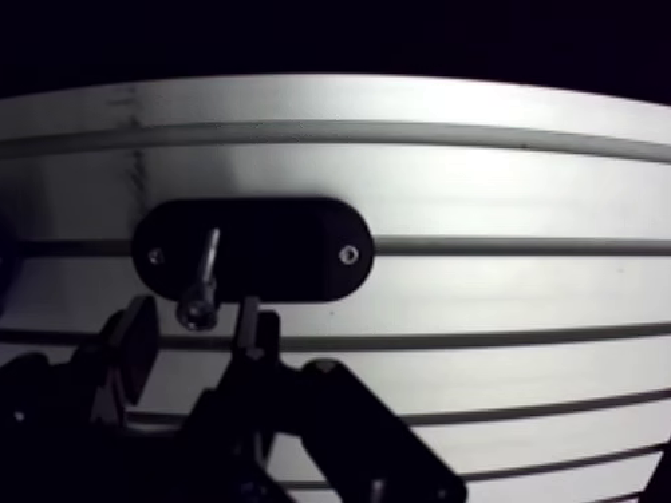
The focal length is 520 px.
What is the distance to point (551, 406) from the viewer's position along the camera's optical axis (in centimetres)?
27.4

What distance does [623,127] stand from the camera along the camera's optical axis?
211 millimetres

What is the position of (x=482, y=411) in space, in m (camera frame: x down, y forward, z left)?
(0.089, 0.272, -0.084)

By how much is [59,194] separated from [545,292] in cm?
23.6

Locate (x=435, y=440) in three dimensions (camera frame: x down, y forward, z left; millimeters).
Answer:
(106, 271, -58)

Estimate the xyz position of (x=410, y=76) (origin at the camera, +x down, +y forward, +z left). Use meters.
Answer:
(-0.071, 0.201, -0.031)

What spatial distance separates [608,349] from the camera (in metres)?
0.257

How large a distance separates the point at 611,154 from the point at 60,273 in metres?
0.272

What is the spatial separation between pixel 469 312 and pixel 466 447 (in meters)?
0.091

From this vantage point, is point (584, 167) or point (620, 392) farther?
point (620, 392)

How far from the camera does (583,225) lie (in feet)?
0.747

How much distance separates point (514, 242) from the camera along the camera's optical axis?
236 mm

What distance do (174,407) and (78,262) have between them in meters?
0.092

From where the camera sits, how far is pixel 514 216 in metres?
0.224

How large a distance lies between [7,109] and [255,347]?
162 mm

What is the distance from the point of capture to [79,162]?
203 millimetres

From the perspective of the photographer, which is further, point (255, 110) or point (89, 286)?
point (89, 286)

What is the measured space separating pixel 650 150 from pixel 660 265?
0.063 m

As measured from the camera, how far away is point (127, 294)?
228 mm

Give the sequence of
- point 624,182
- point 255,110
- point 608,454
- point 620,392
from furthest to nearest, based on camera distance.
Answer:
point 608,454, point 620,392, point 624,182, point 255,110

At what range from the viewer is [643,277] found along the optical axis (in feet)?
0.791

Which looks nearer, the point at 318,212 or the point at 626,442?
the point at 318,212

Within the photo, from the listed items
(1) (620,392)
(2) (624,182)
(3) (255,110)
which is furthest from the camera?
(1) (620,392)
